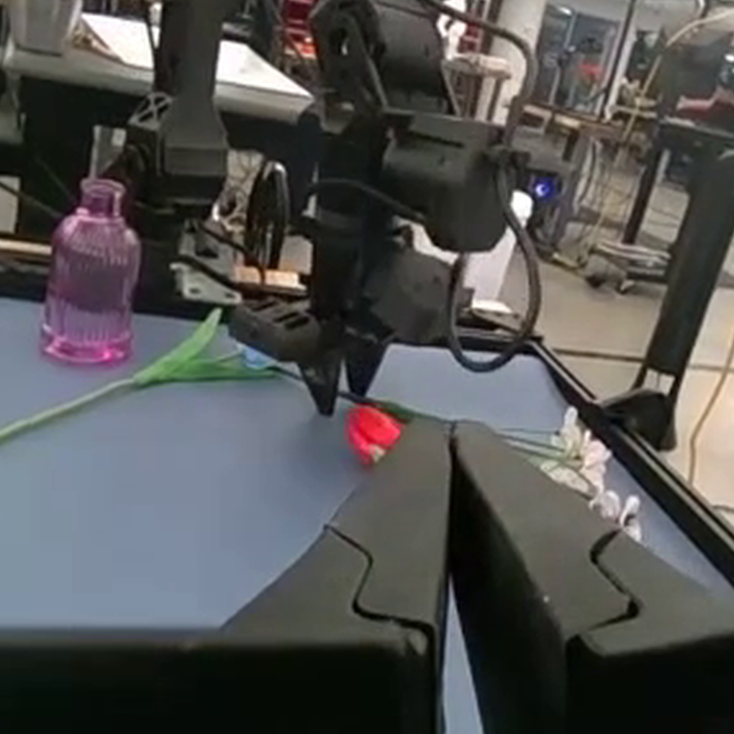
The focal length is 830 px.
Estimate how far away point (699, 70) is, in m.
4.502
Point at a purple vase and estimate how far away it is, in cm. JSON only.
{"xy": [93, 242], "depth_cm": 56.7}
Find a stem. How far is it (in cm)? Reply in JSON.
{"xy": [65, 409], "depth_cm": 52.3}
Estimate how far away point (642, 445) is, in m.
0.640
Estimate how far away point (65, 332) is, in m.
0.584
